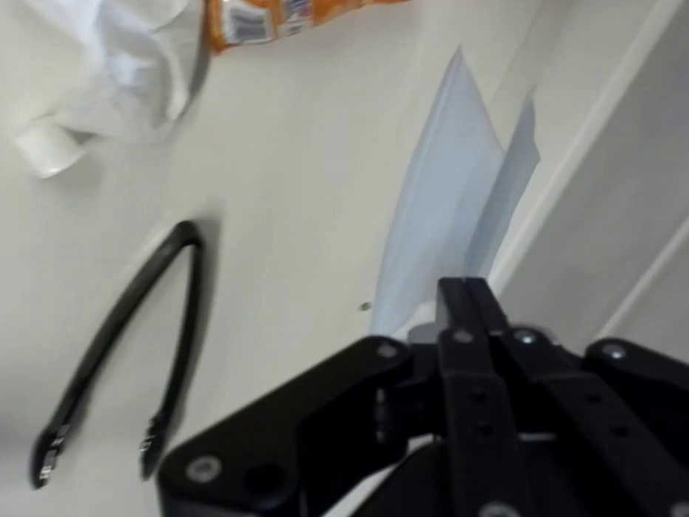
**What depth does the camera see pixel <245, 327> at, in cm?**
The estimated depth of pixel <245, 327> from the camera is 53.0 cm.

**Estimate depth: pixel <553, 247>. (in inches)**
The camera is separated from pixel <553, 247> by 23.6 in.

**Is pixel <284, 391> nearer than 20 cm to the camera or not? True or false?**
true

